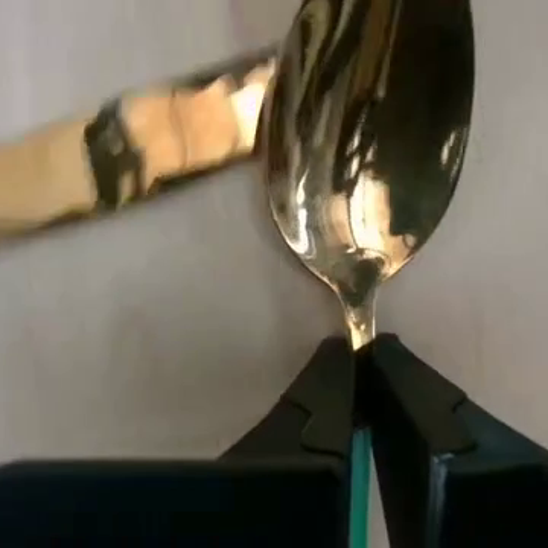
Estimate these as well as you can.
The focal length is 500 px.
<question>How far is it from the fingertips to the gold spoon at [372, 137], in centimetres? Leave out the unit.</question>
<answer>4.7</answer>
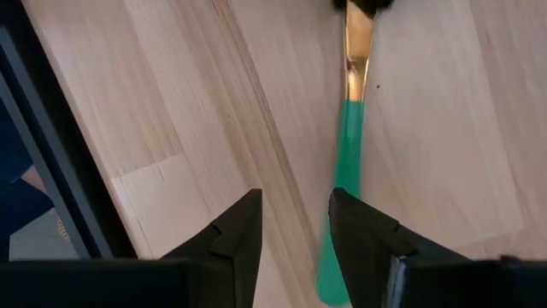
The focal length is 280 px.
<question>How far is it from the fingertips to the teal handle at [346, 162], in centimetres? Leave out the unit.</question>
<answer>3.4</answer>
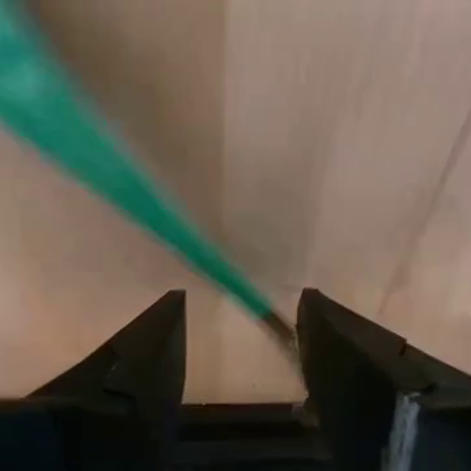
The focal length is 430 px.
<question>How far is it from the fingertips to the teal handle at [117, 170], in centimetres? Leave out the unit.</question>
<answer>5.2</answer>
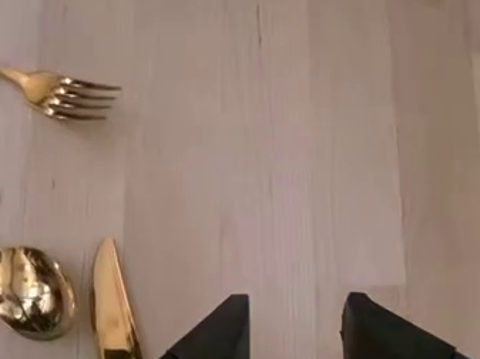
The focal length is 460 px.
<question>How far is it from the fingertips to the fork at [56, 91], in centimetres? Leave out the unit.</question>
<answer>18.6</answer>
